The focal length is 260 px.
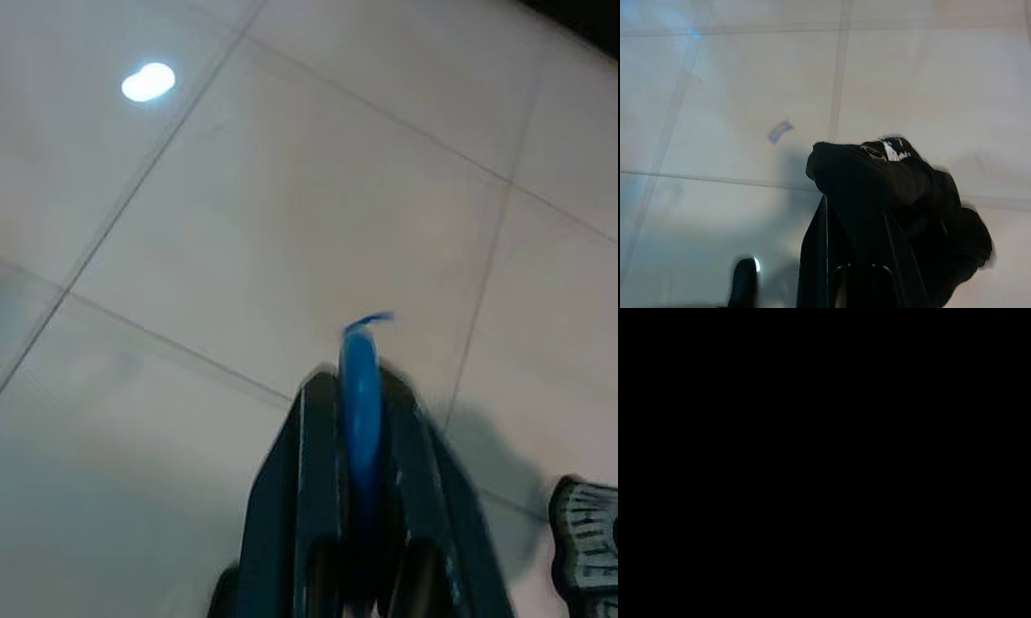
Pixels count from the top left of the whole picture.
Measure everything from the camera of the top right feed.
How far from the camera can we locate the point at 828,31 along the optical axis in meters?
0.899

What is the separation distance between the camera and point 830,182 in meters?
0.079

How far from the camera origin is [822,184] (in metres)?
0.080

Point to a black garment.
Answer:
[902,199]
